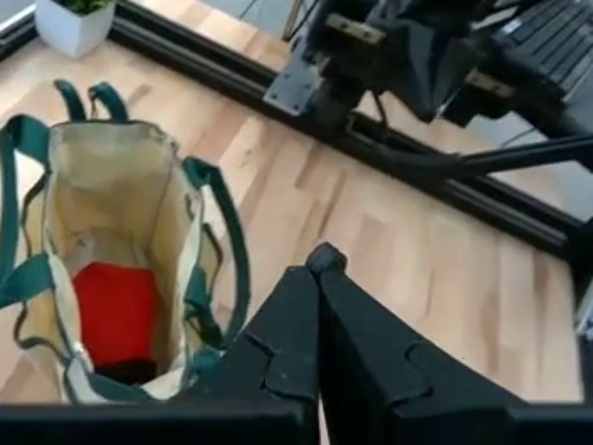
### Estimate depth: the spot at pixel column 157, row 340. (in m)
From where the picture was taken, the spot at pixel column 157, row 340 is about 0.406 m away.

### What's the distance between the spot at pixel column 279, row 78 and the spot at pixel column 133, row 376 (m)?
distance from the spot at pixel column 279, row 78 to the spot at pixel column 133, row 376 is roughly 0.442 m

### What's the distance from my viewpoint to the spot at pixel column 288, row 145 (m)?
From the lens, the spot at pixel column 288, row 145 is about 0.662 m away.

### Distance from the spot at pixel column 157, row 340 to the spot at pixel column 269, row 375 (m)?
The direct distance between the spot at pixel column 269, row 375 and the spot at pixel column 157, row 340 works out to 0.362 m.

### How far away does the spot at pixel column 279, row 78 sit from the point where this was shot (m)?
The spot at pixel column 279, row 78 has a depth from the camera of 0.698 m.

